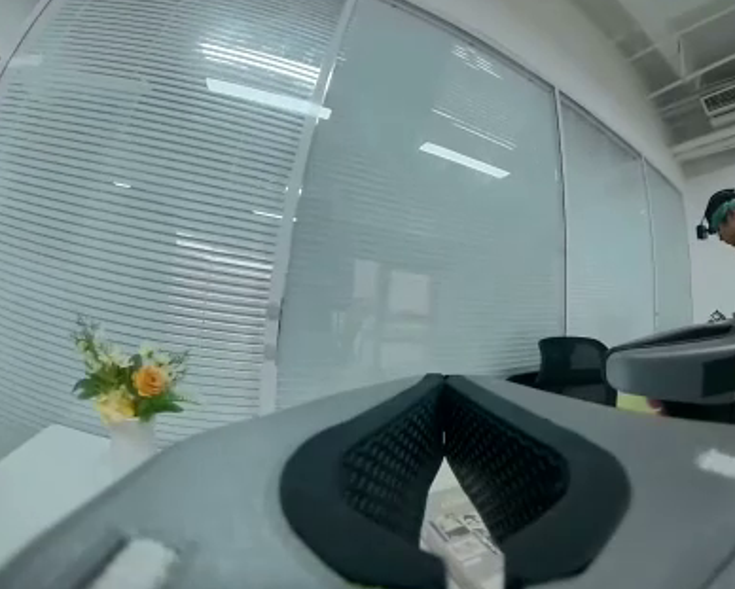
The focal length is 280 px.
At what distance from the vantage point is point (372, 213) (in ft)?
2.50

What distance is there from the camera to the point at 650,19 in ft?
2.59

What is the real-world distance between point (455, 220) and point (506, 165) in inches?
13.41

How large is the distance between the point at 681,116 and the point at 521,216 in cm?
288.1

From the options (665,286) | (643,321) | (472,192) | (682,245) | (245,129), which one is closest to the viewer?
(245,129)

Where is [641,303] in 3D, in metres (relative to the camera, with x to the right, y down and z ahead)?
(1.573, 0.130, 1.215)

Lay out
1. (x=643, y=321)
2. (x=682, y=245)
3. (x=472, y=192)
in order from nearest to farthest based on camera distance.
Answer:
(x=472, y=192), (x=643, y=321), (x=682, y=245)

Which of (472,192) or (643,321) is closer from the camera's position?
(472,192)

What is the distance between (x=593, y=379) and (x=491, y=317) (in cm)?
43.7

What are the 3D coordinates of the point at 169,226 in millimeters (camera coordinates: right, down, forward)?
(-473, -141, 629)

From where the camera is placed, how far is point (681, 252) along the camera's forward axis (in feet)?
4.89

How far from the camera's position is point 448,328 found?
844 mm

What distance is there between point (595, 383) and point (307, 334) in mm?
947

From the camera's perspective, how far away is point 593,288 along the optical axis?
1.05m

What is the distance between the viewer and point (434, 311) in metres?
0.83

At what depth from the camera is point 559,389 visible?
2.615 feet

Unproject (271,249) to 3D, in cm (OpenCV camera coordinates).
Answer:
(-23.4, -10.5, 69.7)

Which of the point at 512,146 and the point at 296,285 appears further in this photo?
the point at 512,146

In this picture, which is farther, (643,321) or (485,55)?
(643,321)

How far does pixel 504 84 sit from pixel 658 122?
2240mm

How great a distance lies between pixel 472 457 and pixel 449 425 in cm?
1.7

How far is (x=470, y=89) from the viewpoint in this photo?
0.84 metres

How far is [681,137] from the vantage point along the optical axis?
1476 millimetres
